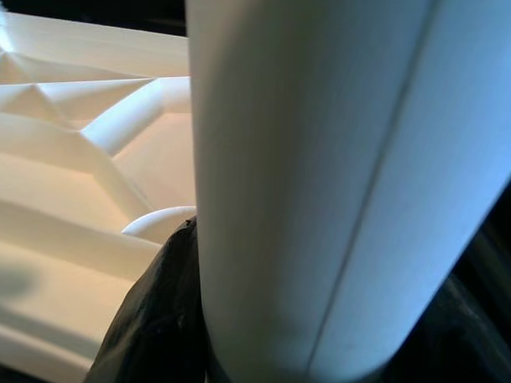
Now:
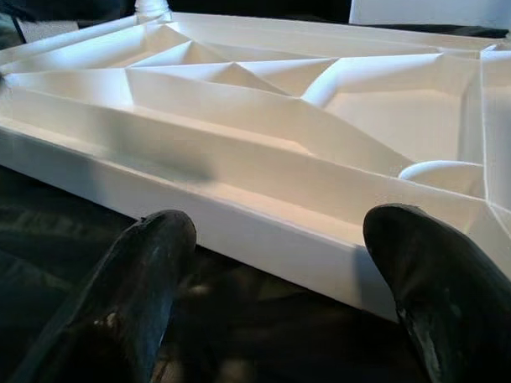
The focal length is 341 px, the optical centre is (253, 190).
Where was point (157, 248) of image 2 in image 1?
on the gripper
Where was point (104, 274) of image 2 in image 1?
on the gripper
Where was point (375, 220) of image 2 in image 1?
on the gripper
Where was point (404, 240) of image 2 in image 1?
on the gripper
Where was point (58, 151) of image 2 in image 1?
out of view
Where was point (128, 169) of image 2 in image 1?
out of view
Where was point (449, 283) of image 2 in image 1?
on the gripper
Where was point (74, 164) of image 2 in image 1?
out of view
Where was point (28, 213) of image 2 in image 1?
out of view
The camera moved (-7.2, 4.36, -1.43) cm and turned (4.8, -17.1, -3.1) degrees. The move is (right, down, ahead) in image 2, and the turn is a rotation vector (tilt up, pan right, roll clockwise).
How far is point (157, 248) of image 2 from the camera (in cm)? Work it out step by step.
Match in image 1: it moves with the camera, so can't triangulate
Depth ~ 7.7 cm
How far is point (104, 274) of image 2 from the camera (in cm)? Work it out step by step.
Match in image 1: it moves with the camera, so can't triangulate
Depth ~ 6.4 cm
